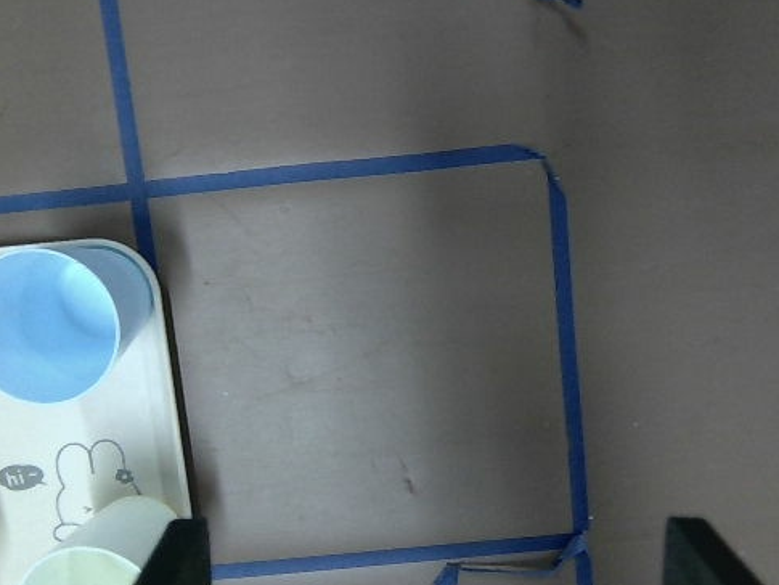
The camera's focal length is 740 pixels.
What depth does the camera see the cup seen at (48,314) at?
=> 42.2 cm
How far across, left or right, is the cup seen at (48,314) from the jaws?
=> left: 20.5 cm
